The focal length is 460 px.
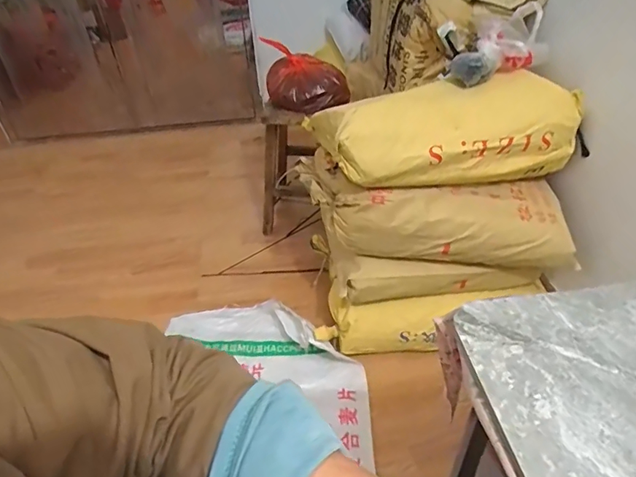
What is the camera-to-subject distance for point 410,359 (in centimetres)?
131.2

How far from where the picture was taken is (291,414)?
26.5 cm

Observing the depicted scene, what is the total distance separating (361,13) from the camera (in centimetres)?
235.4

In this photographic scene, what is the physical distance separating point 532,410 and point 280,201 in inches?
63.65

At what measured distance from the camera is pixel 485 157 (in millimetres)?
1115

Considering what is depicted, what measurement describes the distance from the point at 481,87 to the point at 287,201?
952 millimetres

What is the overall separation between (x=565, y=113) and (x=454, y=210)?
1.195 feet

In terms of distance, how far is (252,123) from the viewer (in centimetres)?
284.4

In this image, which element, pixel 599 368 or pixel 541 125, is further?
pixel 541 125

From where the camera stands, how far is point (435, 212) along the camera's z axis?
114.5 centimetres

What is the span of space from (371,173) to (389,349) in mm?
554

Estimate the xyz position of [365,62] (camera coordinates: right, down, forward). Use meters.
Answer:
(0.220, -0.824, 2.162)

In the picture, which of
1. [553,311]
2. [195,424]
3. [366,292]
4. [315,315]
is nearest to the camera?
[195,424]

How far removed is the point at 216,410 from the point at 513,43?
1.26 meters

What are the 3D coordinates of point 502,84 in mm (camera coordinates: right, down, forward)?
(474, -395, 1184)

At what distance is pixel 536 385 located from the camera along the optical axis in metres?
0.40

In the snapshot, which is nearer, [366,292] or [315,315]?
[366,292]

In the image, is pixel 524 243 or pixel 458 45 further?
pixel 458 45

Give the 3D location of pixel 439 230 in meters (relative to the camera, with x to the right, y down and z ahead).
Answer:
(0.304, -0.021, 1.158)

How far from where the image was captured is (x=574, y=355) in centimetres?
42.5

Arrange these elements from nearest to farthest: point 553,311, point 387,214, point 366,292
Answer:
point 553,311 < point 387,214 < point 366,292

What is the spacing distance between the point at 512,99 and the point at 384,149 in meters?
0.37

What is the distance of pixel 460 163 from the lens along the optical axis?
3.632 feet
